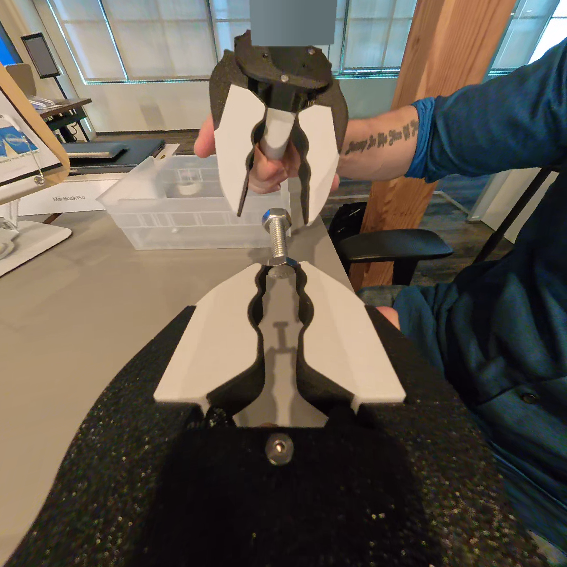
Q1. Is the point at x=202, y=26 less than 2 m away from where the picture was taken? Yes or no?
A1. no

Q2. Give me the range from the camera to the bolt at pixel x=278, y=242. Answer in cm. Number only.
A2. 13.9

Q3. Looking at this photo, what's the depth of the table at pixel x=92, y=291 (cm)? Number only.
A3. 36.0

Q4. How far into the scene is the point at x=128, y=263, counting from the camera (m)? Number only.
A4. 0.409

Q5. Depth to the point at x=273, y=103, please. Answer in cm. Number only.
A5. 18.4

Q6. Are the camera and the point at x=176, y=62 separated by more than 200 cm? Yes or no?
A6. yes

